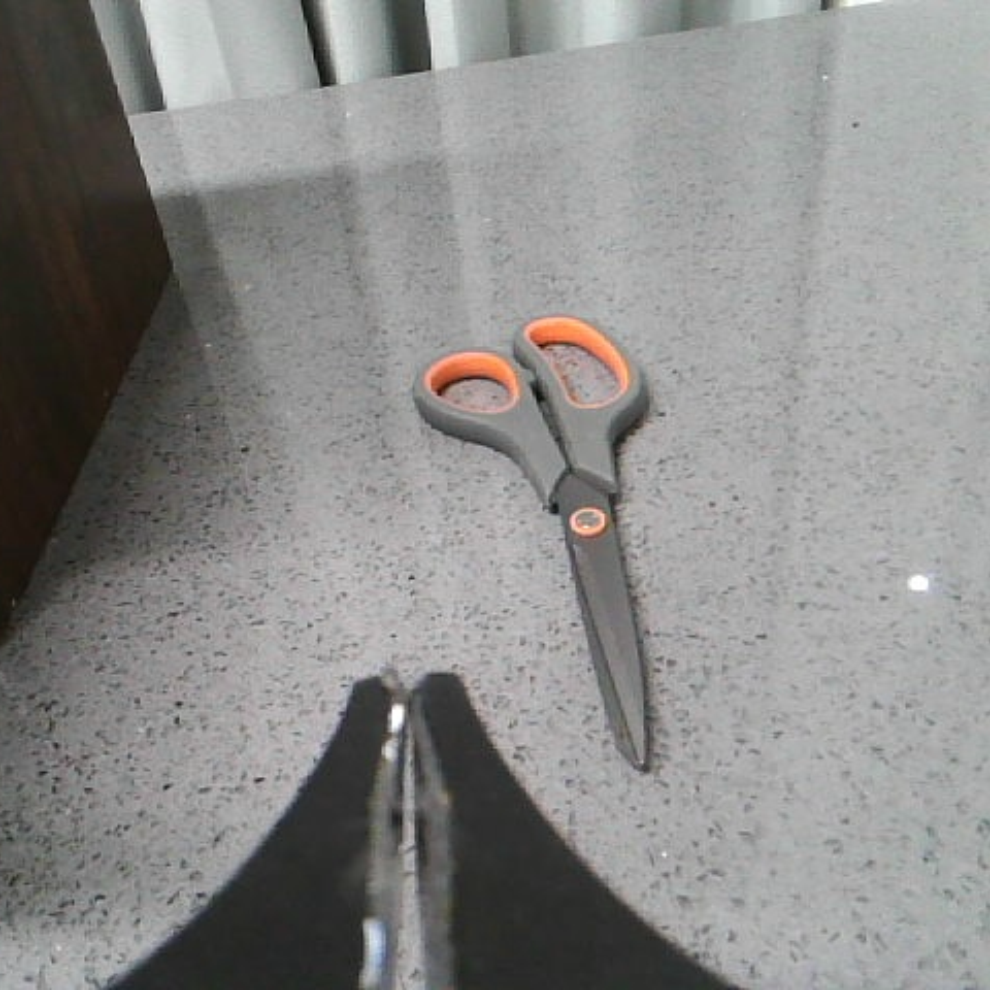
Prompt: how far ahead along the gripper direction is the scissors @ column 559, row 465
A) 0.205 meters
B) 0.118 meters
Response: A) 0.205 meters

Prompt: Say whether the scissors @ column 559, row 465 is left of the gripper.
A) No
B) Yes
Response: A) No

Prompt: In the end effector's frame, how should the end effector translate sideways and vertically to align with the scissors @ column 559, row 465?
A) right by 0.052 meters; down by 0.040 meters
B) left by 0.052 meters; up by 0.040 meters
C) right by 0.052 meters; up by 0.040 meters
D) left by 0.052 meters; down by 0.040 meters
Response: A) right by 0.052 meters; down by 0.040 meters

